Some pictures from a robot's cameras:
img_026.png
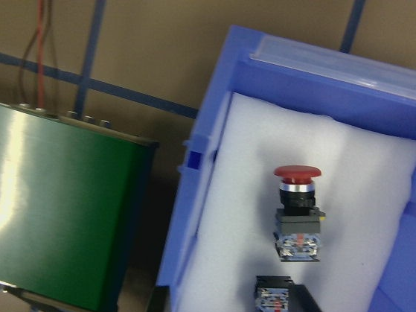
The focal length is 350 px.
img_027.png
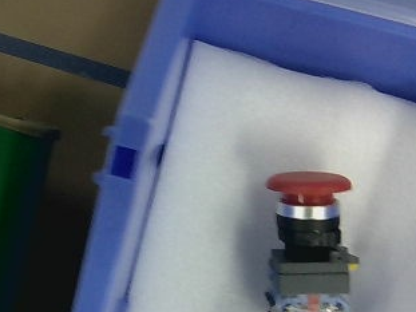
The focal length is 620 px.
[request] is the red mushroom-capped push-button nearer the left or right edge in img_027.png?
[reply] Right.
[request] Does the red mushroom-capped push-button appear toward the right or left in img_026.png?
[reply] Right.
